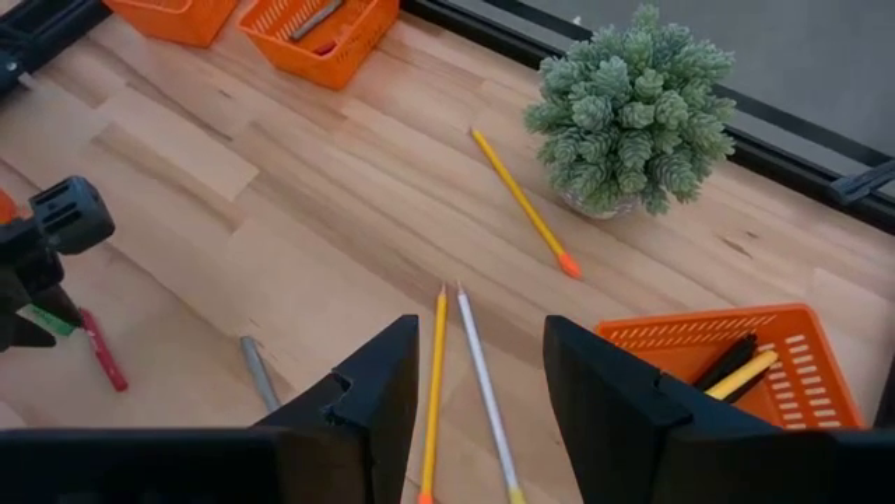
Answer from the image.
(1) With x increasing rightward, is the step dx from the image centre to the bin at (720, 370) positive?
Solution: yes
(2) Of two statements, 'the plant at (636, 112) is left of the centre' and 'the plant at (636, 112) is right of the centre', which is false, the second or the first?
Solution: the first
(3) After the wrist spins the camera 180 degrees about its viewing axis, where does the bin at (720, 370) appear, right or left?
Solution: left
